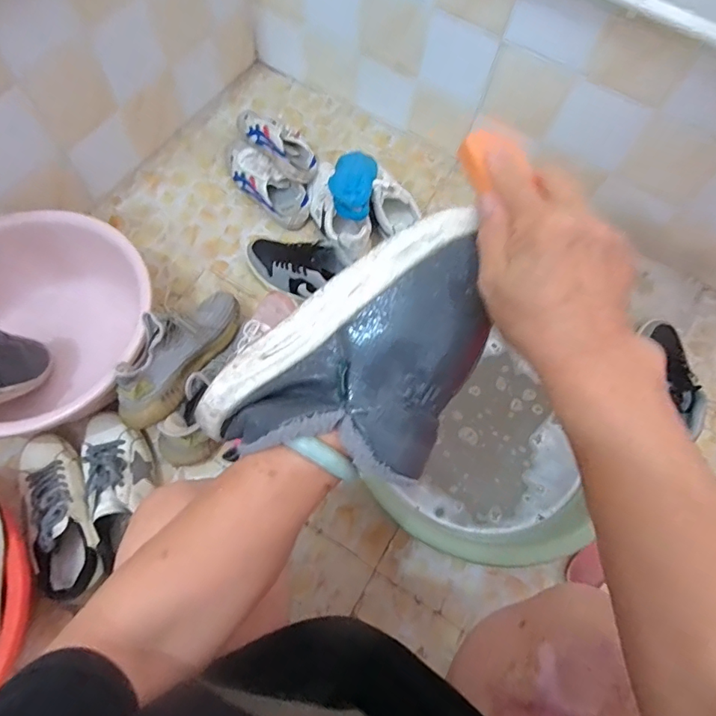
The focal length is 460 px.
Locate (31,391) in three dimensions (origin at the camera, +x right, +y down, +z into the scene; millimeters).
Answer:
(-542, 56, 756)

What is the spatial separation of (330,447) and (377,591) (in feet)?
1.766

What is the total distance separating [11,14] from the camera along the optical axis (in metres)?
0.646

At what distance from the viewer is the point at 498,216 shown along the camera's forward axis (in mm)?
294

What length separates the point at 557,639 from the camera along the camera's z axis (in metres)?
0.333

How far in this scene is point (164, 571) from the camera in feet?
0.903

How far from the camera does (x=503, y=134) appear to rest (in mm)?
945

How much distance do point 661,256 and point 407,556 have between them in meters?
0.796

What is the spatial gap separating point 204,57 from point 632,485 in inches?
45.55

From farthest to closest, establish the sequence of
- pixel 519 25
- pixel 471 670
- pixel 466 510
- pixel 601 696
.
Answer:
1. pixel 519 25
2. pixel 466 510
3. pixel 471 670
4. pixel 601 696

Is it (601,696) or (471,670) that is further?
(471,670)

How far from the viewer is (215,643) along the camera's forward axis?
289mm

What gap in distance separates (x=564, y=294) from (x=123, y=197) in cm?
101.2

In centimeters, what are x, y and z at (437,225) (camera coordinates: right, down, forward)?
(5.2, -8.7, 30.5)

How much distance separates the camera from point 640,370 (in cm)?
25.2

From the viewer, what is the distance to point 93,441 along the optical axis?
74.5cm

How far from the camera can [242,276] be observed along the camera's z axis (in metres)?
0.944

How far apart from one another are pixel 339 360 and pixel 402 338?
0.045 metres

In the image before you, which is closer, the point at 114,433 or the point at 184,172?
the point at 114,433

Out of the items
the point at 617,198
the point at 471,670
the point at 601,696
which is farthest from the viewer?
the point at 617,198

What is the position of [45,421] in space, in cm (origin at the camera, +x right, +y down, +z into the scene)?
(-44.5, 9.1, 65.0)

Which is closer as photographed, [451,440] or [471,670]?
[471,670]

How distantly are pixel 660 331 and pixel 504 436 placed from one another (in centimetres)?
40.8
